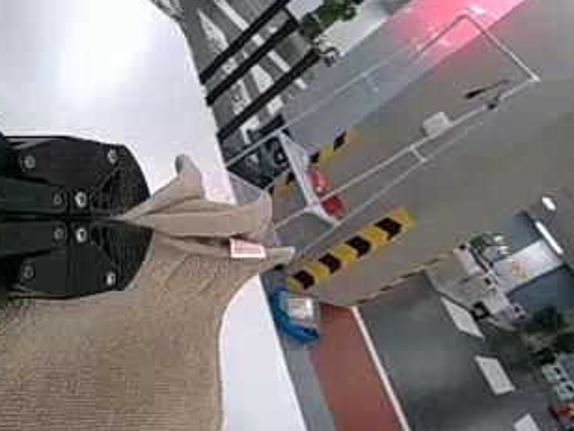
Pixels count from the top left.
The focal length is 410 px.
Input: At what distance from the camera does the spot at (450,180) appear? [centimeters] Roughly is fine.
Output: Maybe 198 cm.
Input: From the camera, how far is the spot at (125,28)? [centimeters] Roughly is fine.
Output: Roughly 60 cm from the viewpoint.
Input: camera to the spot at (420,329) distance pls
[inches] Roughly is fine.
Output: I'd say 171 in.
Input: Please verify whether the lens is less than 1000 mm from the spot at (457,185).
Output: no
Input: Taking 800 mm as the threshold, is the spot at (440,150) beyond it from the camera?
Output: yes
